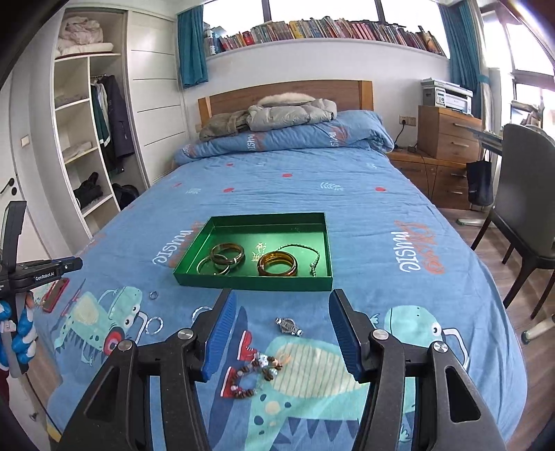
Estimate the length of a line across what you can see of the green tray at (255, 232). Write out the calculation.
Physical size ≈ 31.0 cm
Opposite edges: (185, 253), (329, 251)
Apparent size = √((329 - 185)² + (253 - 251)²) = 144 px
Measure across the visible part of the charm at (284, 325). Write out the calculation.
Physical size ≈ 3.9 cm
Opposite edges: (275, 323), (301, 329)
Apparent size = √((301 - 275)² + (329 - 323)²) = 27 px
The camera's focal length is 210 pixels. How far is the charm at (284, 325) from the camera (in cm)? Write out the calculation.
Distance from the camera = focal length × physical size / apparent size = 210 × 3.9 / 27 = 30.3 cm
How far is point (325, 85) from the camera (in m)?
1.421
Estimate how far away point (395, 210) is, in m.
0.567
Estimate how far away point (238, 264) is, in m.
0.434
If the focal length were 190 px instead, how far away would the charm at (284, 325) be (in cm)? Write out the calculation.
Distance from the camera = focal length × physical size / apparent size = 190 × 3.9 / 27 = 27.4 cm
